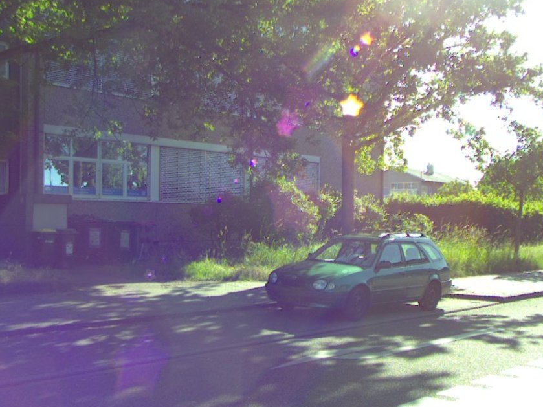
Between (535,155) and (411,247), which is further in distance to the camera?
(535,155)

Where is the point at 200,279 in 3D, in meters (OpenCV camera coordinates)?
(-1.70, 1.73, 15.05)

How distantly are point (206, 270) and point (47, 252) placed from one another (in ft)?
14.7

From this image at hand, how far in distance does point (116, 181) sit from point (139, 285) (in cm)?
1340

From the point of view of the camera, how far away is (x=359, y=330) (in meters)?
9.97

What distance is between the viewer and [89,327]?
882cm

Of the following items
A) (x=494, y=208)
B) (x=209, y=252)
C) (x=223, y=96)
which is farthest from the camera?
(x=494, y=208)

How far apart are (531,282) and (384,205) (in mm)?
14014

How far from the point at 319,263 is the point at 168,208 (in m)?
14.5

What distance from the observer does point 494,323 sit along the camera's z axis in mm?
10993

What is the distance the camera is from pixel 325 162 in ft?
107

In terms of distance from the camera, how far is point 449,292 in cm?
1516

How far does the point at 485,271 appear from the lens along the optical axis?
20892 mm

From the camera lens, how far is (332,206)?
26.4 metres

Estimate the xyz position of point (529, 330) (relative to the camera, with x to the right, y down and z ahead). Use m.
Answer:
(3.84, 1.86, 10.31)

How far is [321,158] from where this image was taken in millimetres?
32432

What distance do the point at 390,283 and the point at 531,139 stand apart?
20709mm

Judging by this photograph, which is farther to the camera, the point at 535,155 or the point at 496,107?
the point at 535,155

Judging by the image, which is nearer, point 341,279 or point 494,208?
point 341,279

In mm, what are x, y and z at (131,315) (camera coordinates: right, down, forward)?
(-2176, 1665, 9703)

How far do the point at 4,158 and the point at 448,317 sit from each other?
1515 cm

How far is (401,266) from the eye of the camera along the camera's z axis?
12.0 meters

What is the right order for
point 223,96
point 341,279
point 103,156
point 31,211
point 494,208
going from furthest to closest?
point 494,208 → point 103,156 → point 31,211 → point 223,96 → point 341,279
